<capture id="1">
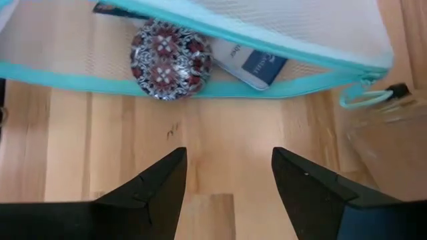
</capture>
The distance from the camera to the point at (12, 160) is 207 millimetres.
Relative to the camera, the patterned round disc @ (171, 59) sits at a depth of 164 millimetres.
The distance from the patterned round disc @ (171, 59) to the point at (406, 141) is 208 millimetres.
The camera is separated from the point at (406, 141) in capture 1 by 184 millimetres.
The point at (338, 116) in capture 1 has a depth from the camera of 191 millimetres.
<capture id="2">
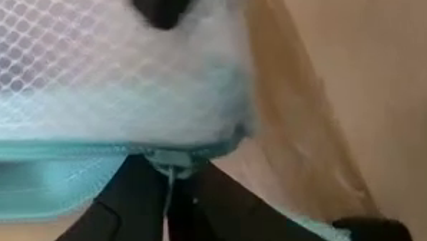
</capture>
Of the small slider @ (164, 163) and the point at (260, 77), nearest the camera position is the small slider @ (164, 163).
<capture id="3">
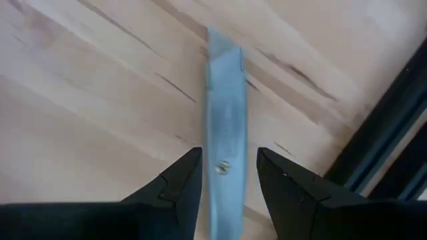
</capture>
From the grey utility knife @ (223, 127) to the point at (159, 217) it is 110 millimetres.
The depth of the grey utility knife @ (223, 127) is 151 millimetres.
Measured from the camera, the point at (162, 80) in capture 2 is 95 millimetres away.
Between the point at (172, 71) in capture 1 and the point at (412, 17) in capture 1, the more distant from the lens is the point at (412, 17) in capture 1.
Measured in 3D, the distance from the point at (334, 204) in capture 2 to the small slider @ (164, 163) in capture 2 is 61 millimetres.
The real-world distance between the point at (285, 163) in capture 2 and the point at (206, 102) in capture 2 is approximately 48 millimetres.
